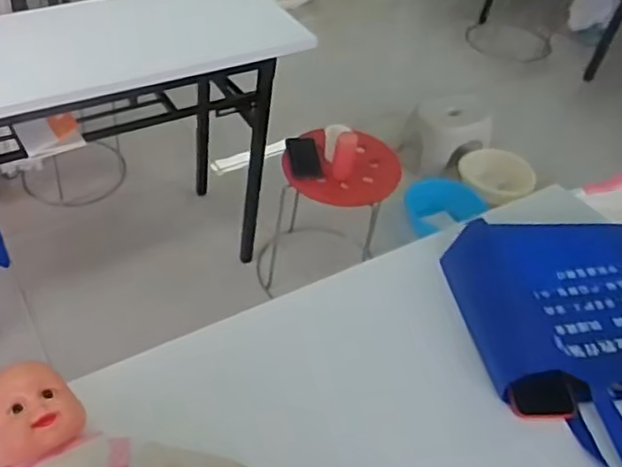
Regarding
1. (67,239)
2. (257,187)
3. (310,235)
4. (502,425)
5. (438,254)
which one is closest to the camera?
(502,425)

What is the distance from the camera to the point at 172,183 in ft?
7.359

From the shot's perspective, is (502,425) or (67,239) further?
(67,239)

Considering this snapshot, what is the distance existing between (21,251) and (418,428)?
185.7 centimetres

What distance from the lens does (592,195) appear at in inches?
95.69

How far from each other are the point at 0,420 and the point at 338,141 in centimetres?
118.0

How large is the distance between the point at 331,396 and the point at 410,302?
0.177m

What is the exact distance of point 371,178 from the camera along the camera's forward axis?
1754 millimetres

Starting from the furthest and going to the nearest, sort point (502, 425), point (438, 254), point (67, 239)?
point (67, 239), point (438, 254), point (502, 425)

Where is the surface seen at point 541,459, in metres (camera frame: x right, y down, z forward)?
(0.276, 0.278, 0.853)

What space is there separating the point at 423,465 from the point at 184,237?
155.6cm

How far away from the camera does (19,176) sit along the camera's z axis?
2.099 metres

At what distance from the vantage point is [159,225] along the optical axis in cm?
232.9

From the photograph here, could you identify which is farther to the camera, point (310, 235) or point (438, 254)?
point (310, 235)

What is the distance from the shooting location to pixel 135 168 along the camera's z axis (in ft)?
7.437

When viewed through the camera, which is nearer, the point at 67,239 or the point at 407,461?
the point at 407,461

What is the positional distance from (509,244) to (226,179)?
4.317 ft

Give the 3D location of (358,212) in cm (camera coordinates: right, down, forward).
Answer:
(14.0, -6.7, 206.0)

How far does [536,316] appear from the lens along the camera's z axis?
3.046 feet

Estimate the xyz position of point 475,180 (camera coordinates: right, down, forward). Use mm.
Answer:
(589, -197, 2497)

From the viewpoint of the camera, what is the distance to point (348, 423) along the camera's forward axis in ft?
3.062

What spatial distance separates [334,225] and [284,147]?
410 millimetres

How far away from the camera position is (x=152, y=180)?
7.462 feet
